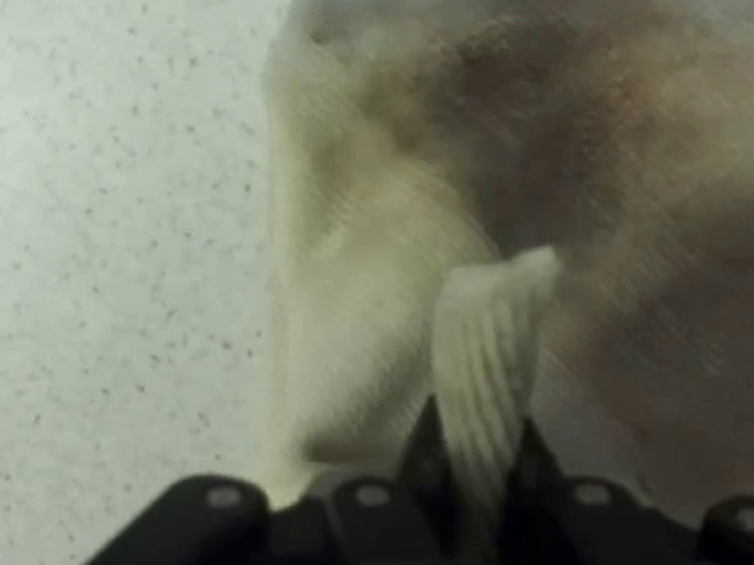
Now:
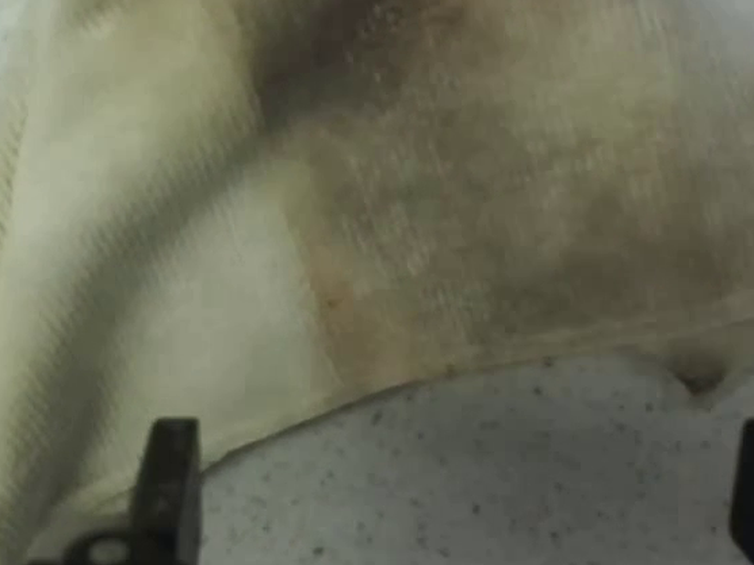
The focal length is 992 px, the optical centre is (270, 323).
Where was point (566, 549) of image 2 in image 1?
out of view
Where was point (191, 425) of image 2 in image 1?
on the gripper
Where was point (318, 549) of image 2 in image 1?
out of view
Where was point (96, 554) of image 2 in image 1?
on the gripper
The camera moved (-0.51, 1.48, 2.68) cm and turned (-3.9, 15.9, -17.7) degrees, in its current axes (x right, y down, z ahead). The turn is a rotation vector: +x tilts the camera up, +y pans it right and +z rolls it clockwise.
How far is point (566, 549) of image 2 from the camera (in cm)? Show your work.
In image 1: out of view, so can't triangulate
Estimated depth ≈ 23.7 cm
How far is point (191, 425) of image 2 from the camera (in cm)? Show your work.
In image 1: it moves with the camera, so can't triangulate
Estimated depth ≈ 15.3 cm
